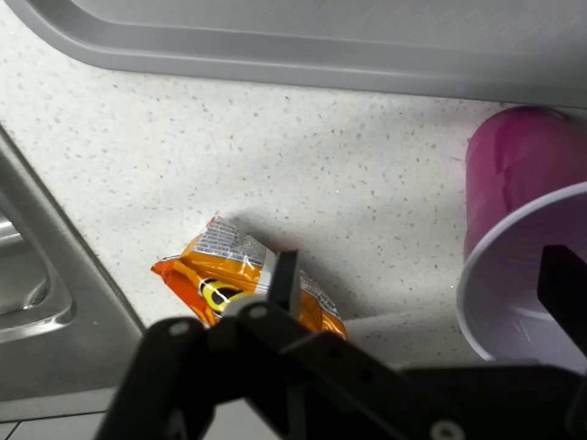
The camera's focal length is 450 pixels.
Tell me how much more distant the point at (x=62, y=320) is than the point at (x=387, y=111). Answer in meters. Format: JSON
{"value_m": 0.146}
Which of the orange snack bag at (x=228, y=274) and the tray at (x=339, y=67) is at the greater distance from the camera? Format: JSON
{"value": "orange snack bag"}
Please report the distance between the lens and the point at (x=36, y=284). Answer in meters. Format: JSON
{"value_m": 0.380}
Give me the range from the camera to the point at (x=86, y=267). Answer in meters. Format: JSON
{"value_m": 0.347}
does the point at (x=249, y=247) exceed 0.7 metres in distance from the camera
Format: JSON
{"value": false}
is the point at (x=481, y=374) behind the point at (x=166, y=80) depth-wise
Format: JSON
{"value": false}
